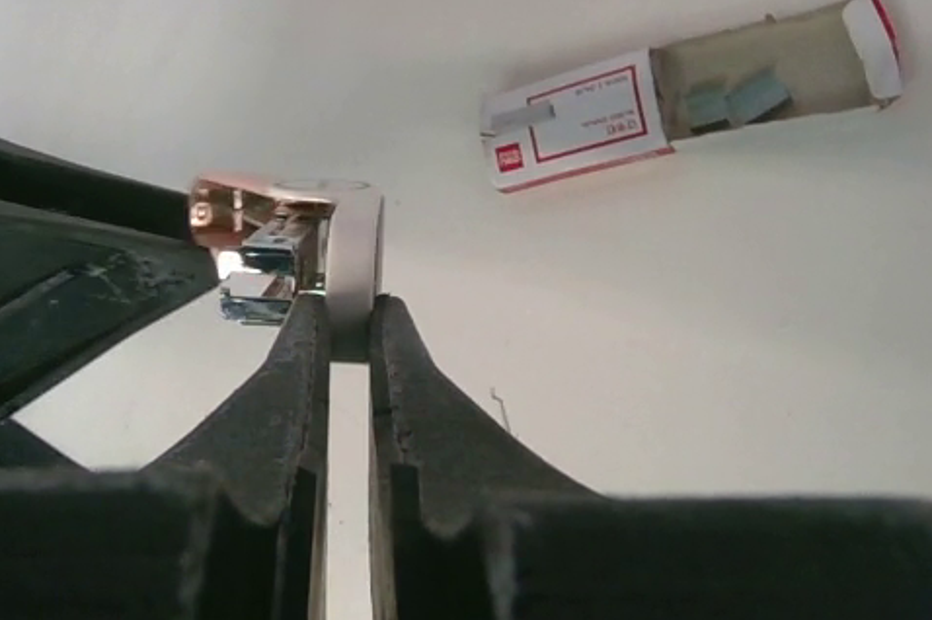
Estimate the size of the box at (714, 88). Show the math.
Actual size ≈ 13.8 cm
Edge pixels: (484, 144), (897, 45)
Size in pixels = √((897 − 484)² + (144 − 45)²) = 425 px
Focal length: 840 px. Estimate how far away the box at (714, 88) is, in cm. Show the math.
Distance = focal length × actual size / size in pixels = 840 × 13.8 / 425 = 27.3 cm
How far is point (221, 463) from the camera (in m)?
0.077
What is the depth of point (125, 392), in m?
0.440
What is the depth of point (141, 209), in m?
0.250
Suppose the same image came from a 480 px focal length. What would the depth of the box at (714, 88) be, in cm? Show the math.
Distance = focal length × actual size / size in pixels = 480 × 13.8 / 425 = 15.6 cm
